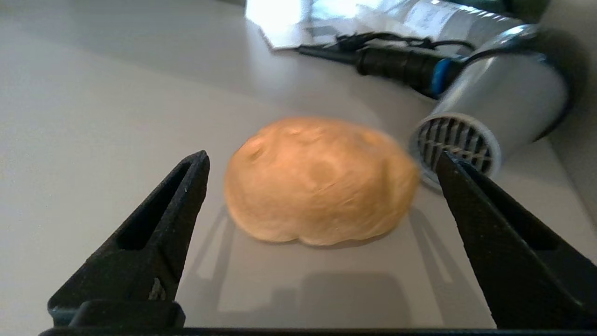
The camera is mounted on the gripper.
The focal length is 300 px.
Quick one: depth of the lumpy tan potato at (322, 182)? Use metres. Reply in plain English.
The lumpy tan potato at (322, 182) is at a depth of 0.142 metres.

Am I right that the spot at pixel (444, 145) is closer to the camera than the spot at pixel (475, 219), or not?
No.

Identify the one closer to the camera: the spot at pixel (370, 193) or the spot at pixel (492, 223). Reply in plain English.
Of the spot at pixel (370, 193) and the spot at pixel (492, 223), the shallower in depth is the spot at pixel (492, 223).

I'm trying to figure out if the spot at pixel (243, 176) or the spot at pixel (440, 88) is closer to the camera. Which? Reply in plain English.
Looking at the spot at pixel (243, 176) and the spot at pixel (440, 88), the camera sits closer to the spot at pixel (243, 176).

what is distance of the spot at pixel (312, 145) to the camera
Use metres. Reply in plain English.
The spot at pixel (312, 145) has a depth from the camera of 0.147 metres.

